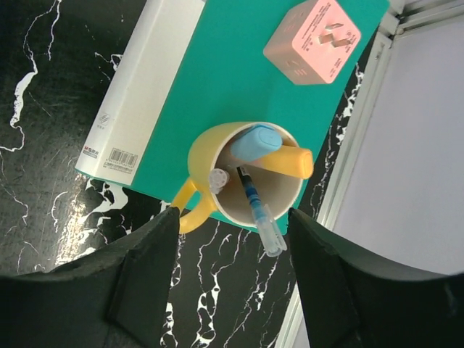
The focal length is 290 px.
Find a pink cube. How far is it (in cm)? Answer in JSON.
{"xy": [316, 36], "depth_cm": 25.8}
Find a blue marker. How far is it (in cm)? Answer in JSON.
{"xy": [272, 241], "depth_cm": 19.9}
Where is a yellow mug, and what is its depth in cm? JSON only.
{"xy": [278, 188], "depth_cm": 24.2}
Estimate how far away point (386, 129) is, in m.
0.41
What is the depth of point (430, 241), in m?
0.33
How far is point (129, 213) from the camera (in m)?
0.28
